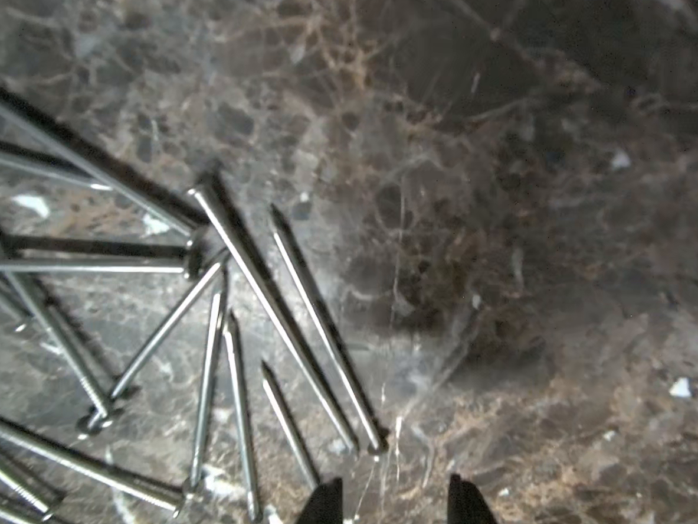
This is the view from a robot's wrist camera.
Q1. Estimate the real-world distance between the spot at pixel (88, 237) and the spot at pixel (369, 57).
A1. Somewhere around 8.0 centimeters.

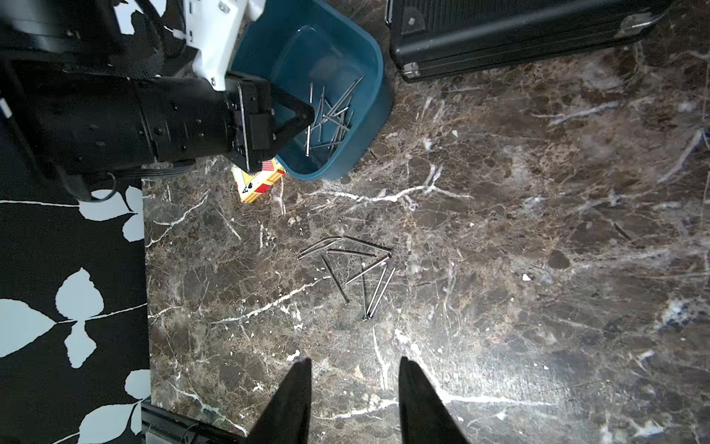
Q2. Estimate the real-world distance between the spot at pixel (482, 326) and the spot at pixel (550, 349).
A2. Somewhere around 5.8 centimeters.

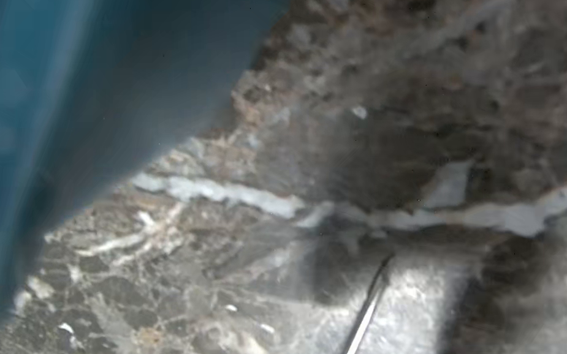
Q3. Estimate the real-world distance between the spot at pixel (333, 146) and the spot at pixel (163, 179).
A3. Somewhere around 5.0 centimeters.

